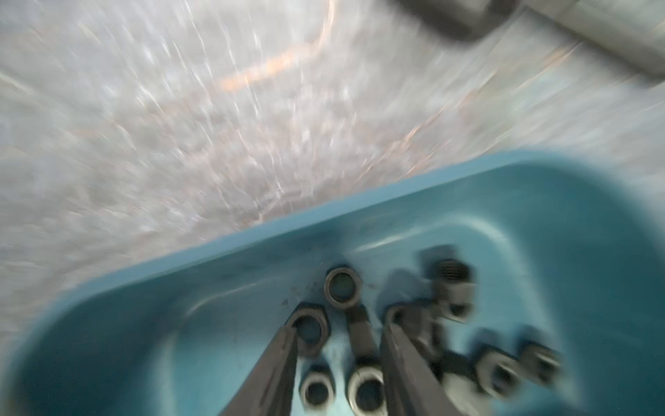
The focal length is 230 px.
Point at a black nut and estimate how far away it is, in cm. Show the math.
Pixel: (539, 360)
Endpoints: (530, 380), (549, 348)
Size in the image = √((549 - 530)² + (380 - 348)²) = 37 px
Physical size ≈ 1.9 cm
Distance from the camera = focal length · physical size / size in the image = 230 · 1.9 / 37 = 11.8 cm
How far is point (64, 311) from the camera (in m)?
0.080
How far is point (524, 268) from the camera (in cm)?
13.6
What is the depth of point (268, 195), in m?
0.154
